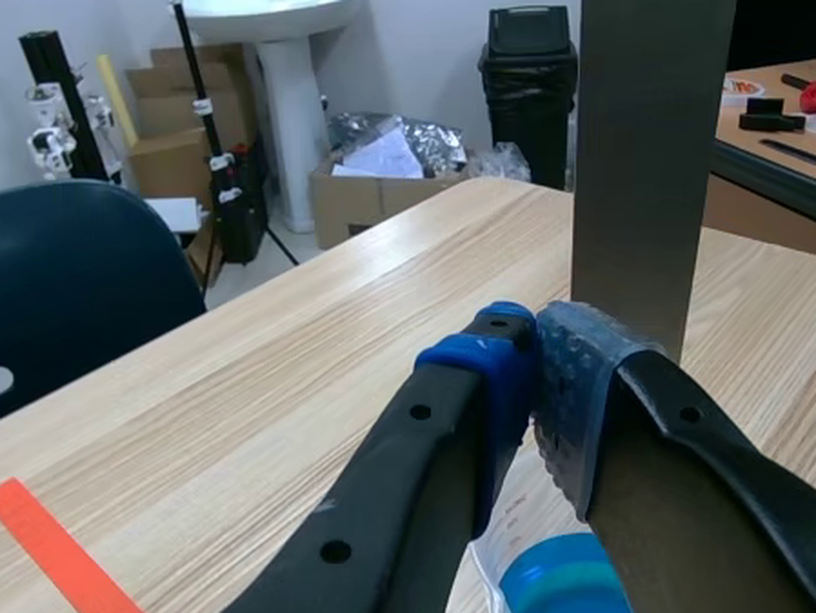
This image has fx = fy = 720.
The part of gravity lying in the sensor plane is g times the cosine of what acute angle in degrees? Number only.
32

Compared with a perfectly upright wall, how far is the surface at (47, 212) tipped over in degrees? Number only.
33

